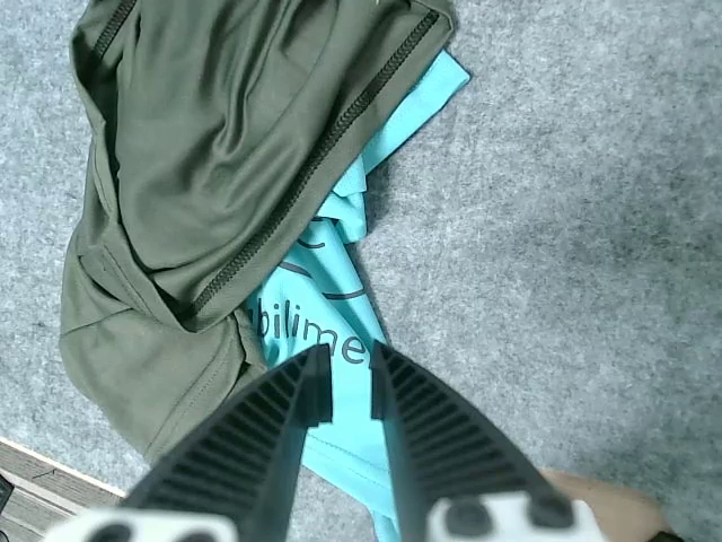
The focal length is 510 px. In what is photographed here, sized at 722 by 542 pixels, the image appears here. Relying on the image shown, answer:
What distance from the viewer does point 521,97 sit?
0.787ft

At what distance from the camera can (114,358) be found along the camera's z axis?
0.269 m

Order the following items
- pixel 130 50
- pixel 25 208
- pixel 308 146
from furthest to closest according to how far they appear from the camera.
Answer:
1. pixel 25 208
2. pixel 130 50
3. pixel 308 146

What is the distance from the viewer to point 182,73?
22.7cm

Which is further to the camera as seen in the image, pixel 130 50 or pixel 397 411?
pixel 130 50

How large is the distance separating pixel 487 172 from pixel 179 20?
0.512ft

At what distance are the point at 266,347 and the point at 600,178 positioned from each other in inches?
6.84

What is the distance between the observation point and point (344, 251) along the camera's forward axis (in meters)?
0.251

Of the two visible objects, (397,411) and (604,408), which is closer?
(397,411)

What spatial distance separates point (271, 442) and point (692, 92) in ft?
0.763

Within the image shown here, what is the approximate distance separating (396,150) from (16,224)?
0.797 ft

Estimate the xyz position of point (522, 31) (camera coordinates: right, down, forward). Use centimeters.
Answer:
(7.6, -11.3, 23.9)

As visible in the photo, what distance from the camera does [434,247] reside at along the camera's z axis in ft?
0.822

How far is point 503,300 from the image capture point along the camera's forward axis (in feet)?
0.792

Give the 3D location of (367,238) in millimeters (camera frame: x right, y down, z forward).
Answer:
(4, -17, 259)

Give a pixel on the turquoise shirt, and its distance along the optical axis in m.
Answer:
[334, 278], 0.251 m

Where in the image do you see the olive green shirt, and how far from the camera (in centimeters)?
(226, 146), 23.4 centimeters

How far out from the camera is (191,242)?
23.6 centimetres

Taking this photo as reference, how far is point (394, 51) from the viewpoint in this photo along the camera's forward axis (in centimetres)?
24.3
